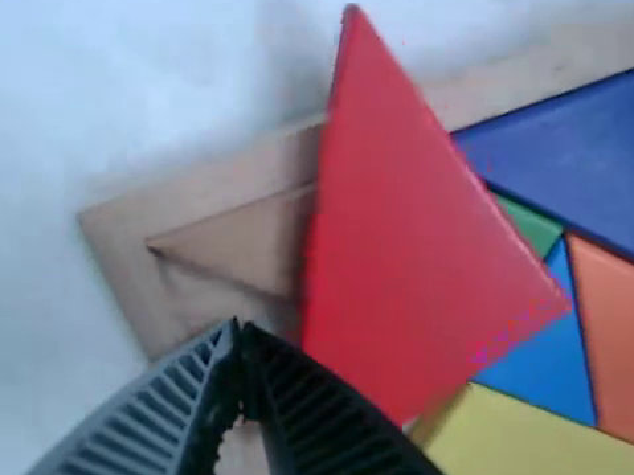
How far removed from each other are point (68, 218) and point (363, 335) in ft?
0.207

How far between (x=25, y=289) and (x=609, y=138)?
0.117m

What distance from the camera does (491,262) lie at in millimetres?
112

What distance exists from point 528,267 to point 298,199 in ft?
0.144

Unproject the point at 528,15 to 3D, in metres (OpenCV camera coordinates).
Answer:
(0.038, -0.040, 0.111)

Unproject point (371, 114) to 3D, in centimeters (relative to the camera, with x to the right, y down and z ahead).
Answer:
(0.9, -2.1, 10.2)

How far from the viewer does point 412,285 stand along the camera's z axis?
0.114 metres

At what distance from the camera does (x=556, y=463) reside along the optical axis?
139 mm

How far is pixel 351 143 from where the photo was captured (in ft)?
0.340

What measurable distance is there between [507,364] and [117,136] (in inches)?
3.59

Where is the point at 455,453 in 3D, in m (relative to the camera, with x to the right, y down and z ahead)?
(0.031, 0.048, 0.136)

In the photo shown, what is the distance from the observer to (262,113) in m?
0.113

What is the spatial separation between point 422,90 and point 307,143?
0.022 m

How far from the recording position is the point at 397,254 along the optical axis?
11.2 cm

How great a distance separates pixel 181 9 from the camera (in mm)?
106

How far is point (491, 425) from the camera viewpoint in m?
0.133

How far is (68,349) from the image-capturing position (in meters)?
0.127

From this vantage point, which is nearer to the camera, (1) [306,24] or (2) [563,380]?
(1) [306,24]

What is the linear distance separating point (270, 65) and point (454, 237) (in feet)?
0.151

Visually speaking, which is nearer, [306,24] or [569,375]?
[306,24]
